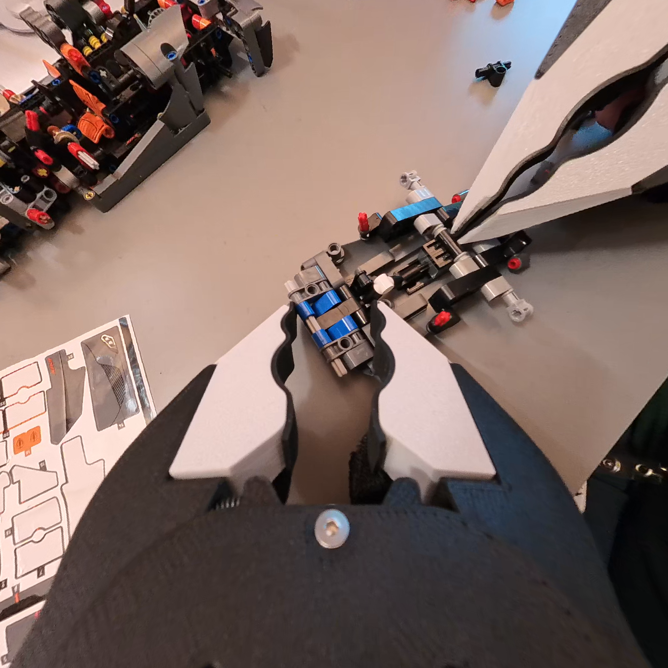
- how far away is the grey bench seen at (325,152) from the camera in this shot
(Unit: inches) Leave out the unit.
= 7.6
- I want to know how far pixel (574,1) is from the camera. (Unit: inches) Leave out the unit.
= 8.4
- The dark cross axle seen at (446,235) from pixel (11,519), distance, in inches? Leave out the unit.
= 10.6
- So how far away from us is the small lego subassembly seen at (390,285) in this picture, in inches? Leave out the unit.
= 5.6
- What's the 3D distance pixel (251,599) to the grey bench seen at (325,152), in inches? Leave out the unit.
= 8.9
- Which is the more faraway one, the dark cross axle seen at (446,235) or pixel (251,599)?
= dark cross axle seen at (446,235)
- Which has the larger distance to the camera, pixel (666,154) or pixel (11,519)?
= pixel (11,519)
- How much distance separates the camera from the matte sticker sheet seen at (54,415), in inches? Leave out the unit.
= 6.2
